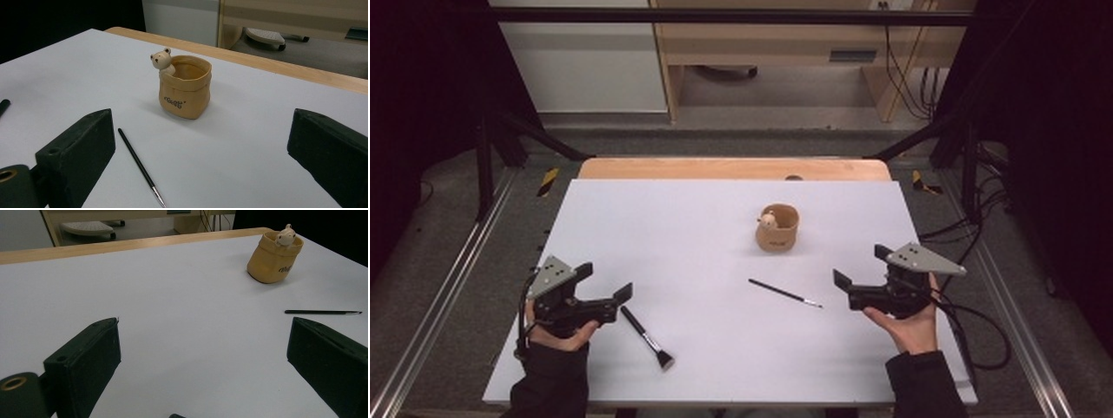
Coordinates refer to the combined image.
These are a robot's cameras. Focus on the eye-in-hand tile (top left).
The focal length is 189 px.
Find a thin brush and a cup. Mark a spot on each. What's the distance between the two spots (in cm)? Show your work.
Thin brush: pixel (139, 164), depth ≈ 24.1 cm
Cup: pixel (186, 89), depth ≈ 26.0 cm
Offset in the image plane ≈ 11.6 cm
Depth offset = 26.0 - 24.1 = 1.9 cm
Straight-line distance = √(offset in the image plane² + depth offset²) = √(11.6² + 1.9²) = 11.8 cm
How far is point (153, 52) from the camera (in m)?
0.491
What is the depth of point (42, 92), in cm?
37.7
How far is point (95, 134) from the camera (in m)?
0.072
